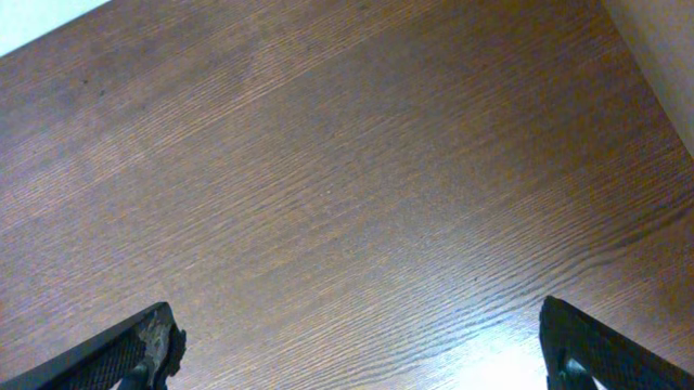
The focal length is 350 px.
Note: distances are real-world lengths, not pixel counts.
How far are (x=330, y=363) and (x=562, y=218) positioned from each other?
23.7 cm

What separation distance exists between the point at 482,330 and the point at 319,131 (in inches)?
8.80

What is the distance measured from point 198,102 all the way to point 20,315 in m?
0.248

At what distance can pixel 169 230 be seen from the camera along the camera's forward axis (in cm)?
31.3

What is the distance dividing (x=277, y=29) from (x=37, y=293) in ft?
1.053

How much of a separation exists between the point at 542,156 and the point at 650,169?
92 mm

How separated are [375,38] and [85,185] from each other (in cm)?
29.7

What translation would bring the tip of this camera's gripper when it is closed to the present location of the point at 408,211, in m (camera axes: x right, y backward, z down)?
(0.057, -0.214, -0.019)

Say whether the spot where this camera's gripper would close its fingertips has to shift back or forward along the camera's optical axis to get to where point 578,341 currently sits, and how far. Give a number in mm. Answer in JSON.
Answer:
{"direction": "back", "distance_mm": 22}

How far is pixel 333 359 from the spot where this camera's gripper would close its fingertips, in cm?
23.4

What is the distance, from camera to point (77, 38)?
327 millimetres

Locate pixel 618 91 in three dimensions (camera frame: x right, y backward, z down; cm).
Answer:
(24.3, -30.8, -9.1)

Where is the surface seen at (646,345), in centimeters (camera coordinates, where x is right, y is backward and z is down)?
(25.6, -29.5, 12.8)

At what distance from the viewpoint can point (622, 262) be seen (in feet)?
0.982

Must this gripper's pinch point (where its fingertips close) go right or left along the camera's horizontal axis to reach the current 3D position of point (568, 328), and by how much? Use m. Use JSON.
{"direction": "right", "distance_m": 0.050}

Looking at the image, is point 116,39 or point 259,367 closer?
point 259,367

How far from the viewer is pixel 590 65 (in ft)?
1.020

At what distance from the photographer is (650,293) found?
29.7cm

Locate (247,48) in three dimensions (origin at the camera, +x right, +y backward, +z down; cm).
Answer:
(-8.8, -32.2, -13.4)

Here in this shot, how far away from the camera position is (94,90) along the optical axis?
323 millimetres

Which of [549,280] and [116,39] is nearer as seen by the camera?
[549,280]

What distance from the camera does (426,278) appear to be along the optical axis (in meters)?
0.304

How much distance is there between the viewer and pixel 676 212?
0.300 m

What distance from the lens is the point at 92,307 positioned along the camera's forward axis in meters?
0.310
